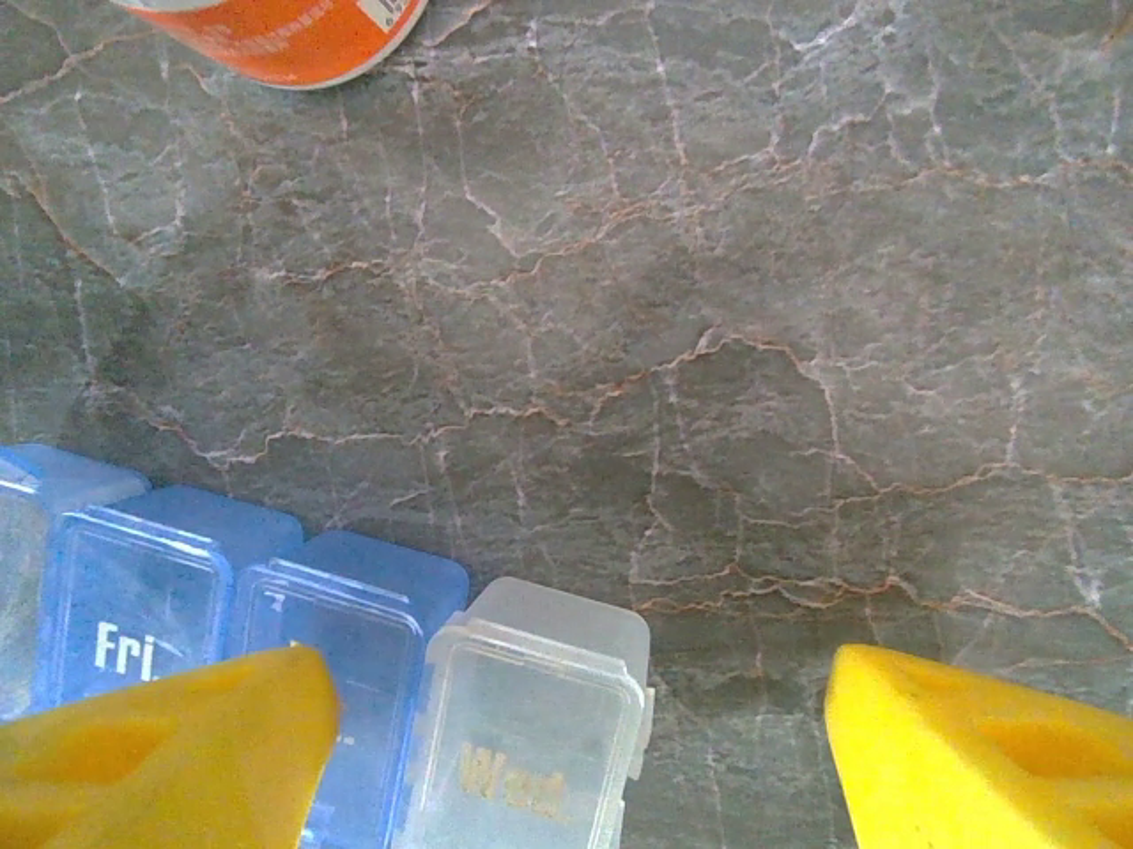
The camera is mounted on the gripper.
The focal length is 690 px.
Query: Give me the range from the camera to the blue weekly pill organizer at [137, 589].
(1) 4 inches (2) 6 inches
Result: (1) 4 inches
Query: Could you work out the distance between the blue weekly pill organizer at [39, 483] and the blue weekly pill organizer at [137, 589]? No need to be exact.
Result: 1 inch
